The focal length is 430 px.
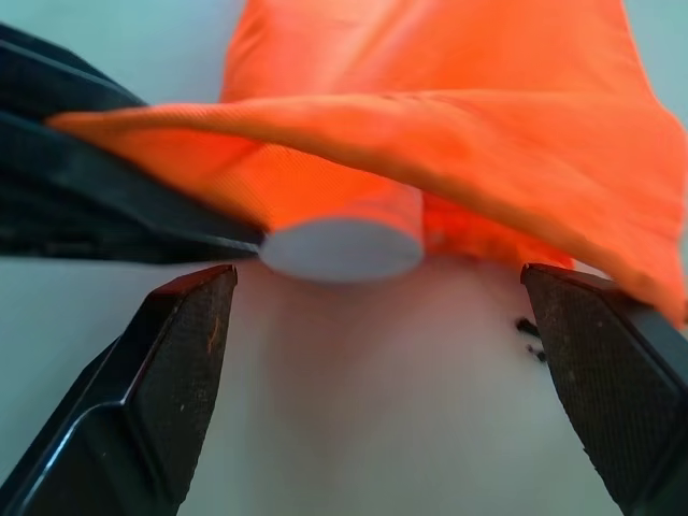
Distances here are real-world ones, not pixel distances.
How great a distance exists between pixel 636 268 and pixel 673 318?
10 millimetres

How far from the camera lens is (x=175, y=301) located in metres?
0.072

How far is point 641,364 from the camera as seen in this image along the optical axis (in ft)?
0.203

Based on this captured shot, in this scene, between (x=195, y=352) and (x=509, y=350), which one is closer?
(x=195, y=352)

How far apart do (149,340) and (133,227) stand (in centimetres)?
1.8

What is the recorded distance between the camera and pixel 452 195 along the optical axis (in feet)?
0.223

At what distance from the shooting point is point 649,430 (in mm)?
59

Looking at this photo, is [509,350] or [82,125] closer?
[82,125]

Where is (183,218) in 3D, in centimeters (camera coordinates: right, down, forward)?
(-2.6, -0.7, 7.2)

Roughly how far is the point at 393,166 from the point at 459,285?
0.068 metres

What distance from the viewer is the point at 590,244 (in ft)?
0.229

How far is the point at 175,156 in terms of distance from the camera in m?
0.073

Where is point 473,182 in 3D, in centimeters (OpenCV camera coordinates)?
(2.1, -1.2, 6.7)

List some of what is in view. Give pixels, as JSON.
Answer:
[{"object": "white tube", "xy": [342, 244]}]

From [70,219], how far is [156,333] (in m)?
0.022

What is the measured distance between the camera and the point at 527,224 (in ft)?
0.231

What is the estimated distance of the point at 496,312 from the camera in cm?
11.8
